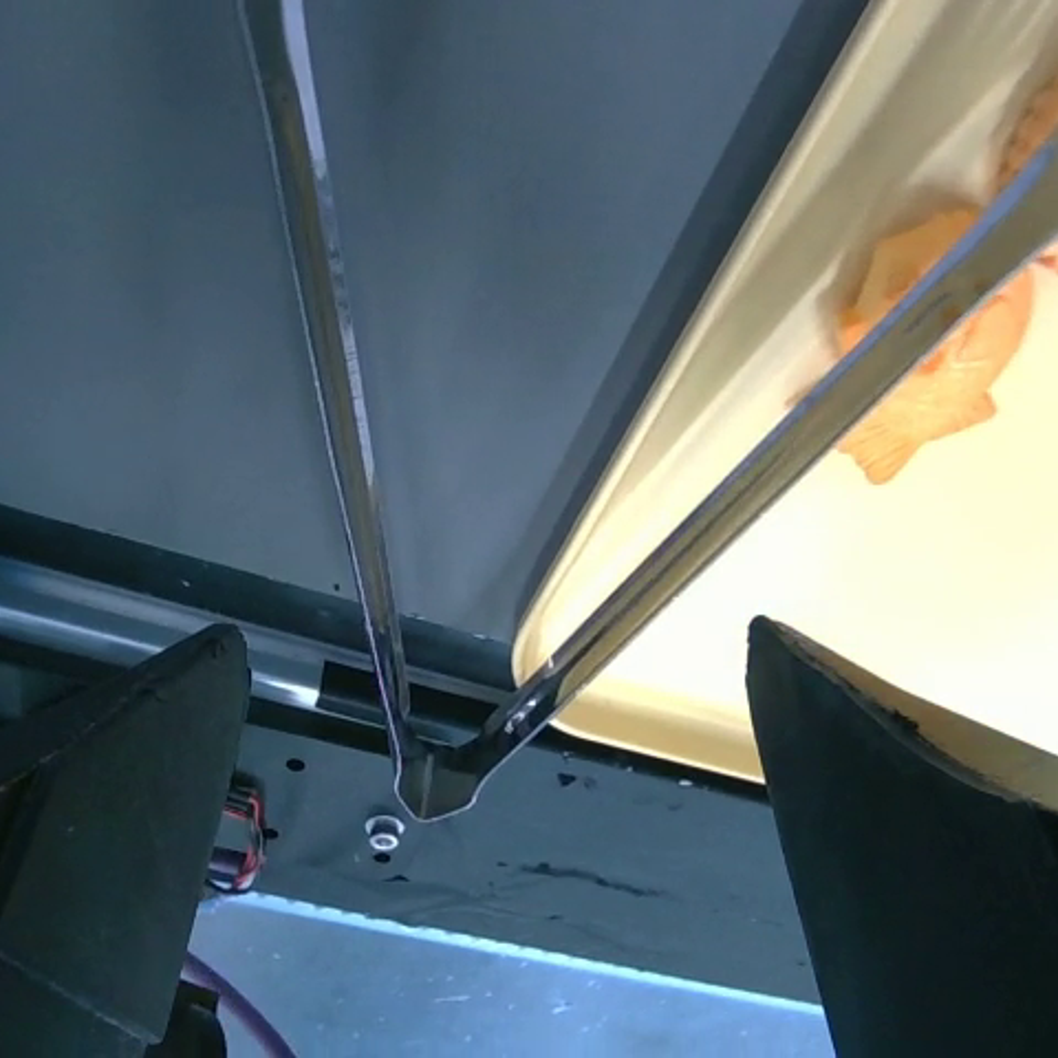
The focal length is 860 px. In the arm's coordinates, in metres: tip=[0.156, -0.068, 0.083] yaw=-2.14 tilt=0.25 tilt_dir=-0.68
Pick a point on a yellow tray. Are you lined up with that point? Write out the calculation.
Yellow tray: at (977, 578)
Spot straight below the gripper: (487, 433)
Error right in the picture ≈ 0.132 m
Error up in the picture ≈ -0.046 m
Picture right, in the arm's axes = (cos(yaw), sin(yaw)) = (cos(-2.14), sin(-2.14)) = (-0.539, -0.842)
Picture up, in the arm's axes = (-sin(yaw), cos(yaw)) = (0.842, -0.539)
Move = error right * picture right + error up * picture up = 0.132 * (-0.539, -0.842) + (-0.046) * (0.842, -0.539) = (-0.110, -0.086) m
Target = tip + move = (0.156, -0.068) + (-0.110, -0.086) = (0.046, -0.154) m
Distance to move = sqrt((-0.110)^2 + (-0.086)^2) = 0.140 m
Lined up (within 0.02 m)? 0.140 >= 0.02, so no
